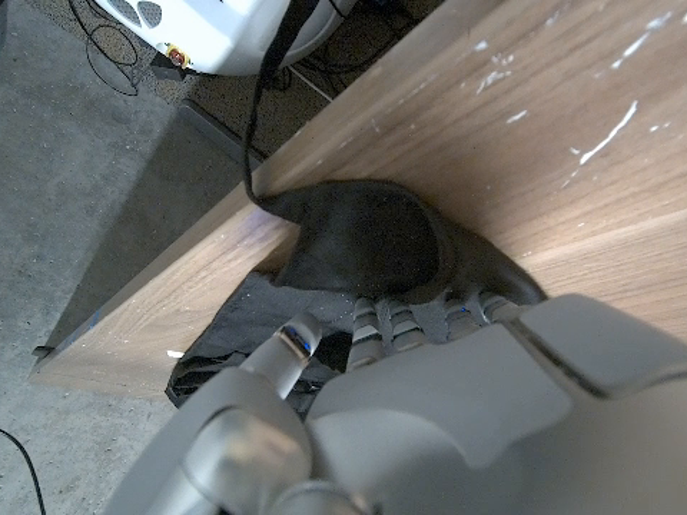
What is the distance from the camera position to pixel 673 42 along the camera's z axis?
0.074 metres

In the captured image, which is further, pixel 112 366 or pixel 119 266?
pixel 119 266

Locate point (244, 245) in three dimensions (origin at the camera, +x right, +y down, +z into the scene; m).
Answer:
(-0.053, -0.006, 0.176)

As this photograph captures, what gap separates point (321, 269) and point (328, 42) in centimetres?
101.7

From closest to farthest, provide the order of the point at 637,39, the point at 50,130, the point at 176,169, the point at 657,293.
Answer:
1. the point at 637,39
2. the point at 657,293
3. the point at 50,130
4. the point at 176,169

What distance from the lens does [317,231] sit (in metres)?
0.132

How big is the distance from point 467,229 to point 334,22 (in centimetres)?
58.5

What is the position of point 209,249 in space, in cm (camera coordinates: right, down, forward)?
(-7.4, -0.4, 18.4)

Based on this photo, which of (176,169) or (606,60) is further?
(176,169)

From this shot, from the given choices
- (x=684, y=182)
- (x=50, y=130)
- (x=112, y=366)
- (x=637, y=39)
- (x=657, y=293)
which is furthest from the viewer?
(x=50, y=130)

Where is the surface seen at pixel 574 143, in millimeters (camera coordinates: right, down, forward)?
(76, -34, 100)

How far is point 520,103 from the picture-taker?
9.2cm

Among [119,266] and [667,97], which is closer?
[667,97]

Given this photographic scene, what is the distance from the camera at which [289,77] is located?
1086 mm

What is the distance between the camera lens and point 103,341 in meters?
0.388

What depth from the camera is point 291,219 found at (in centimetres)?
13.9

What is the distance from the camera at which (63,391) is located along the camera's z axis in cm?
82.2

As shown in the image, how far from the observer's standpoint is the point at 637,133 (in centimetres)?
9.5

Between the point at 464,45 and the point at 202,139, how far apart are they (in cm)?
134.2

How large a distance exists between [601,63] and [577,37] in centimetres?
1.1

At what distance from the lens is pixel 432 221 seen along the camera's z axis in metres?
0.120

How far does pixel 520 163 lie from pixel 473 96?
0.033 metres
